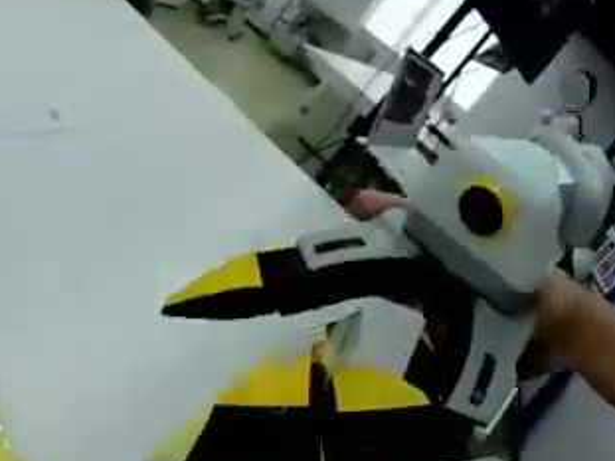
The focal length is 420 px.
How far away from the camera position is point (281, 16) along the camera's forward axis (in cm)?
470.6

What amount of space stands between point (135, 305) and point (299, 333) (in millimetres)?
214

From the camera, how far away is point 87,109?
1.859 feet

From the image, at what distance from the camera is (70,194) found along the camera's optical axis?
437 millimetres

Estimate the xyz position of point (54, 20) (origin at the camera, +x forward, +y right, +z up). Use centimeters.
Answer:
(66.7, -53.1, 40.7)

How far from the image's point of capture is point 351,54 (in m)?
4.644

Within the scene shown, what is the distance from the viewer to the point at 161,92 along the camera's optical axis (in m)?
0.752

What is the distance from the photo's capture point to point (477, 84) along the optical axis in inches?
164.43

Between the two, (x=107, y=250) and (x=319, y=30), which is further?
(x=319, y=30)

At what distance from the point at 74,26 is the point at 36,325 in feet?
2.258

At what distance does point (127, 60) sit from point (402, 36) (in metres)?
4.412

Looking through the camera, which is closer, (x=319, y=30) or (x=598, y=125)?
(x=598, y=125)

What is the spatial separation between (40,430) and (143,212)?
31.2cm

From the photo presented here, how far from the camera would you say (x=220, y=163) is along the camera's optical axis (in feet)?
2.310

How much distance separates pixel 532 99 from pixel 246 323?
4586mm

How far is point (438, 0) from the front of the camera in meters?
4.180

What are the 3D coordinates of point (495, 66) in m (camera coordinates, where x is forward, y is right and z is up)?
(1.570, 0.813, 0.685)

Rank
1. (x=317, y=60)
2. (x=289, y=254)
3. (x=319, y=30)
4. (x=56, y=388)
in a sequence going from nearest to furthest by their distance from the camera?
(x=289, y=254) < (x=56, y=388) < (x=317, y=60) < (x=319, y=30)

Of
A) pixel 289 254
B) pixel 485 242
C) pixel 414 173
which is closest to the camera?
pixel 485 242

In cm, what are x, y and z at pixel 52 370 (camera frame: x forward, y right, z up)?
(29.4, -21.4, -12.7)

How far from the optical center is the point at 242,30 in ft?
14.998

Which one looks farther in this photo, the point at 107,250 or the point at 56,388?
the point at 107,250

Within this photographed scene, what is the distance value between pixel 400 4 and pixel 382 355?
479.6 cm
